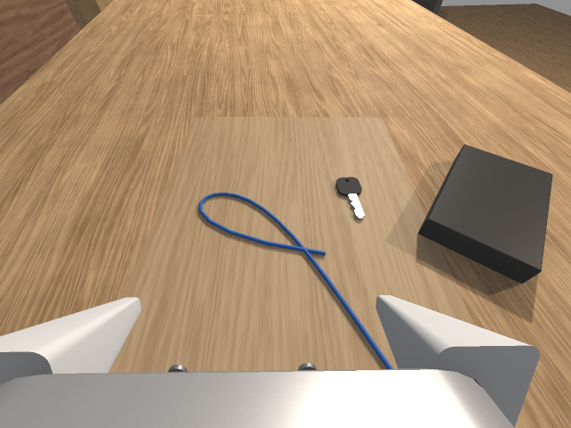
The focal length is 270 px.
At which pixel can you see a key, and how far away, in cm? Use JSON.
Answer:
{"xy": [351, 192], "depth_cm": 25.6}

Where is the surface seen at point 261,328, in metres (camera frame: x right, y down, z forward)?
(-0.016, 0.076, 0.178)

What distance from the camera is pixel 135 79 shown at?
1.356 ft

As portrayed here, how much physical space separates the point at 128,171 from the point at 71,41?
17.74 inches

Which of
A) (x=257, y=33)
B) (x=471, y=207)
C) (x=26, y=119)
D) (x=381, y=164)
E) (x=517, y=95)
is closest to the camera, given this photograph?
(x=471, y=207)

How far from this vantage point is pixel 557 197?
25.9 centimetres

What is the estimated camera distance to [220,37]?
54.0 cm

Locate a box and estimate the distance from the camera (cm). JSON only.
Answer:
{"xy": [492, 213], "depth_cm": 21.7}

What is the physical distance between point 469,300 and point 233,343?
0.552ft

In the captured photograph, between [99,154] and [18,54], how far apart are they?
0.528 m

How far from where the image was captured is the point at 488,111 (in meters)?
0.361

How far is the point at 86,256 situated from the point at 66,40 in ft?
2.760

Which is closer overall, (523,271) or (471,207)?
(523,271)

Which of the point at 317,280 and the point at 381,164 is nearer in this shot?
the point at 317,280

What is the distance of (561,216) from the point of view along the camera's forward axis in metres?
0.244

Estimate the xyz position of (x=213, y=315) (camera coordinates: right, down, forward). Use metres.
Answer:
(-0.049, 0.069, 0.183)

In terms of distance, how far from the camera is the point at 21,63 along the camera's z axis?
1.881ft

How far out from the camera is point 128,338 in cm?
17.3

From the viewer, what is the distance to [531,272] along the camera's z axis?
189mm
